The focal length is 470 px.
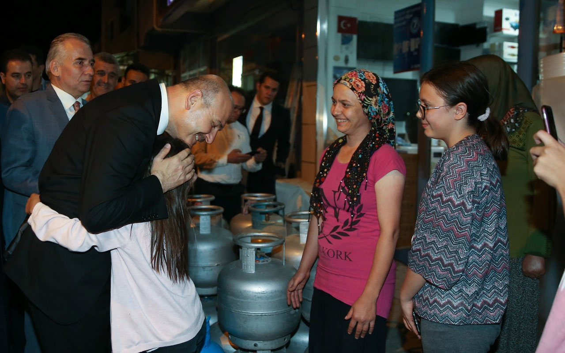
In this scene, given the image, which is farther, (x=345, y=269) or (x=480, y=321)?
(x=345, y=269)

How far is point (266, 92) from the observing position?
505 cm

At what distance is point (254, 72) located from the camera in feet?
24.7

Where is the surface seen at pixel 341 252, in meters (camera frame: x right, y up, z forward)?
(0.27, -0.34, 2.12)

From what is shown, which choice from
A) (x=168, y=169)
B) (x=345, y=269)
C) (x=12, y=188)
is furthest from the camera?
(x=12, y=188)

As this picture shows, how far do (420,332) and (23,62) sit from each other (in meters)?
4.05

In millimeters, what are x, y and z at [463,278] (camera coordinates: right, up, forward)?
(660, -371, 1712)

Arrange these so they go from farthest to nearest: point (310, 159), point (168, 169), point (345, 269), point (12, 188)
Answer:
point (310, 159)
point (12, 188)
point (345, 269)
point (168, 169)

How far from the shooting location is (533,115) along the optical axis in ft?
7.67

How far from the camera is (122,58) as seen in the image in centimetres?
1631

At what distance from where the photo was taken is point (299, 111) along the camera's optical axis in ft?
20.8

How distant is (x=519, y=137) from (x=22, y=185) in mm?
2576

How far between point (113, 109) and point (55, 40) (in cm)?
145

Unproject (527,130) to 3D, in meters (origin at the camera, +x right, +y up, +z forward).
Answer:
(1.21, 0.23, 2.31)

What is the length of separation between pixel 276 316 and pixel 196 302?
2.43 feet

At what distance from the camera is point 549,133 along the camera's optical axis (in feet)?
4.88

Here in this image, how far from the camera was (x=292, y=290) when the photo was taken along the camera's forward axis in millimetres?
2439

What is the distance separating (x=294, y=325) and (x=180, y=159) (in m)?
1.31

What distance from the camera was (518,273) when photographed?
2.41m

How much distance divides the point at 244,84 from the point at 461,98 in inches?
248

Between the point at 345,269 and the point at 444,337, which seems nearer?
the point at 444,337

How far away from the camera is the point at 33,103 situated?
2.58 meters

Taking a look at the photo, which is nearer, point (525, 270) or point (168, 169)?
point (168, 169)
